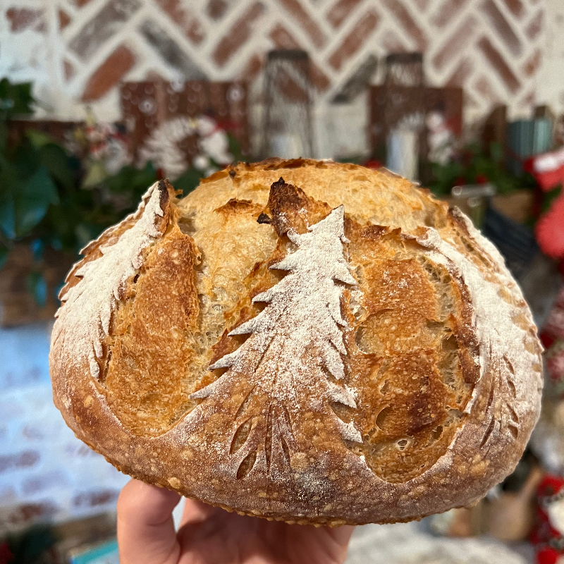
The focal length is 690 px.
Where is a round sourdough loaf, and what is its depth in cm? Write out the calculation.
Location: (300, 346)
Endpoints: (57, 318), (540, 374)
Size in the image = √((540 - 57)² + (374 - 318)²) = 486 px
Actual size ≈ 21.5 cm
Depth = focal length × actual size / size in the image = 690 × 21.5 / 486 = 30.5 cm
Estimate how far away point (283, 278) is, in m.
0.301
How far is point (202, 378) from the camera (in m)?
0.301
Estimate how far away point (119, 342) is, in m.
0.313
